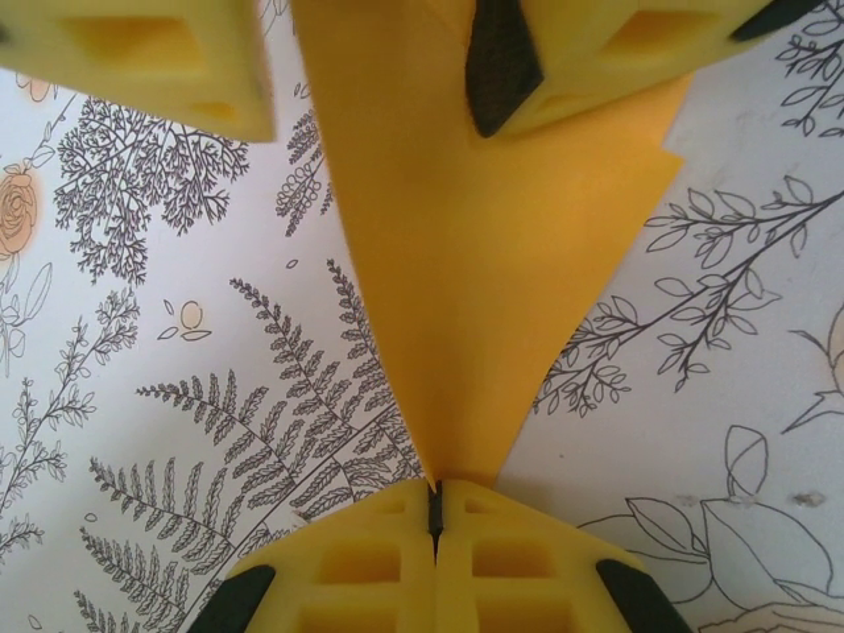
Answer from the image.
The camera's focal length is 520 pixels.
Gripper-to-thin bright orange paper sheet @ [488, 243] alignment offset, please. Answer in a sentence. Move 0.9 centimetres right and 4.4 centimetres up.
How far does the TCP still need to travel forward to reach the level of the thin bright orange paper sheet @ [488, 243]? Tell me briefly. 1.9 centimetres or so.
